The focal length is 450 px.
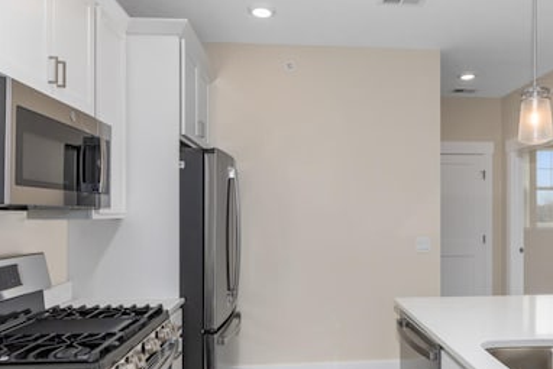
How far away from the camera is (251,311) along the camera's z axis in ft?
11.7

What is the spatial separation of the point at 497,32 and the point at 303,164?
5.88ft

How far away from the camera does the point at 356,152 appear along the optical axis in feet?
12.1

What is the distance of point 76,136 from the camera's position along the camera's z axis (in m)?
1.95

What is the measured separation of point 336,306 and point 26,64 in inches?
107

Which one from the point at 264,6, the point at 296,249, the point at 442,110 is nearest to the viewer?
the point at 264,6

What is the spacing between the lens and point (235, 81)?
3.71m

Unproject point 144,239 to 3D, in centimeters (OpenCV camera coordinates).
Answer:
(-76, 33, 269)

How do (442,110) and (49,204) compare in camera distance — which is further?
(442,110)

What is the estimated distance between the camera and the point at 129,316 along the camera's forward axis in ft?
6.73

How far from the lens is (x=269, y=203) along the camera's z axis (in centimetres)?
365

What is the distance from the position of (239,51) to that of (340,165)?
1.23 metres

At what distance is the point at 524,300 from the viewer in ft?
6.95

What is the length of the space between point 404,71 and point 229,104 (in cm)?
147

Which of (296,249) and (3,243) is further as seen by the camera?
(296,249)

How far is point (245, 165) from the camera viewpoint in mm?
3680

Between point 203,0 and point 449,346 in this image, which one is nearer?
point 449,346

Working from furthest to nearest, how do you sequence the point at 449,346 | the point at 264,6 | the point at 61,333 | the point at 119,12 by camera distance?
the point at 264,6
the point at 119,12
the point at 61,333
the point at 449,346

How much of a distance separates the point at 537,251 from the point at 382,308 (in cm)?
223

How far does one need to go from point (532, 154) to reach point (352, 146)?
256cm

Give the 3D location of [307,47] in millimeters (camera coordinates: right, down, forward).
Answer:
(269, -1118, 3723)

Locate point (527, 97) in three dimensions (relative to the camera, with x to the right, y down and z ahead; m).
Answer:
(1.26, -0.43, 2.14)

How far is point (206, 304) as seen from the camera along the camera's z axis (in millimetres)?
2589
